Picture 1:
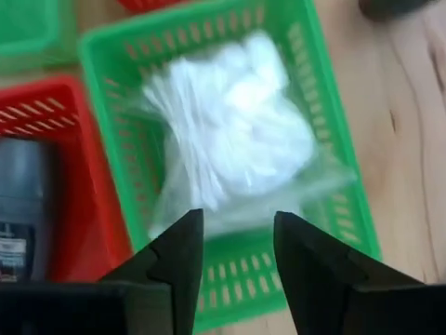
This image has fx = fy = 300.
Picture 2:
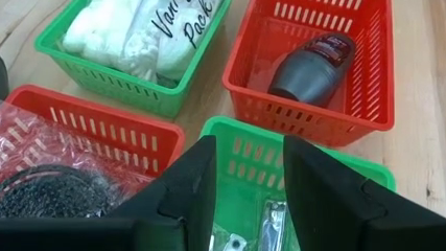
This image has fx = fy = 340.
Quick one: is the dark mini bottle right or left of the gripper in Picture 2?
Right.
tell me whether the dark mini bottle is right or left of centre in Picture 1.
Left.
